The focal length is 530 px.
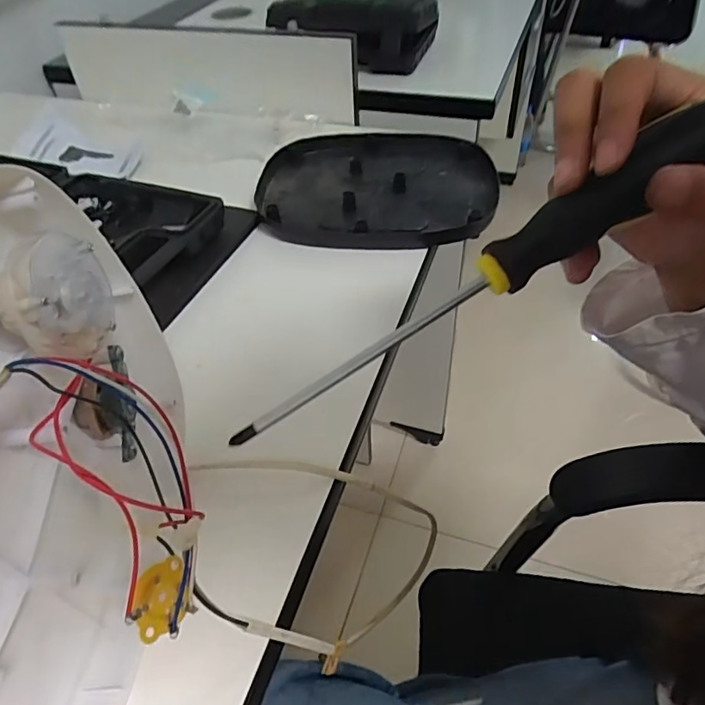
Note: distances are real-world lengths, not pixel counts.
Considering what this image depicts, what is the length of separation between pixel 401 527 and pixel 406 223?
0.74m

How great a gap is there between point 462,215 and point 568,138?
0.29 metres

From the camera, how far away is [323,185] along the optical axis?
0.54 meters

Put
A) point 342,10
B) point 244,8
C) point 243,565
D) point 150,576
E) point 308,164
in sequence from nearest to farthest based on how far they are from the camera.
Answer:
point 150,576
point 243,565
point 308,164
point 342,10
point 244,8

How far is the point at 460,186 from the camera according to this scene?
516mm

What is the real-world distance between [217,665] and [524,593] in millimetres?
375

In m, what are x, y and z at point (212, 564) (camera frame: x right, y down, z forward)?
(-0.071, 0.108, 0.272)

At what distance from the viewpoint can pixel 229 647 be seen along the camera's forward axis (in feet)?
0.81

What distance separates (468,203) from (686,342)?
24.6 centimetres

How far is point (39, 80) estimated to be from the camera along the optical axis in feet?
2.81

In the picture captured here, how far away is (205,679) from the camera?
23.9cm

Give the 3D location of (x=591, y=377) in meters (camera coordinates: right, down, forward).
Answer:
(0.408, 0.042, 0.910)

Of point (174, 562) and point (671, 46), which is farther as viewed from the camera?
point (671, 46)

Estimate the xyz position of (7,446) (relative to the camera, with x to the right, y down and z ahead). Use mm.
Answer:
(-139, 38, 215)

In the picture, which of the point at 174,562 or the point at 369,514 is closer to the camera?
the point at 174,562

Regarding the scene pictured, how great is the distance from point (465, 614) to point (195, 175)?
53.7 cm

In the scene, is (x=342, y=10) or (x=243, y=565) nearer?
(x=243, y=565)

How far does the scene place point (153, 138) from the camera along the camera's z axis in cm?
64.3

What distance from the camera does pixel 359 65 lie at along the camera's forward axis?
0.68 m

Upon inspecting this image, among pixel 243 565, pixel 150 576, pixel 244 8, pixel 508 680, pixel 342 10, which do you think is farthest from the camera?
pixel 244 8

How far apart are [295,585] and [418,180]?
0.40 metres

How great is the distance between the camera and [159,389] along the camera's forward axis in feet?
0.99

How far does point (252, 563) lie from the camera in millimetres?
277
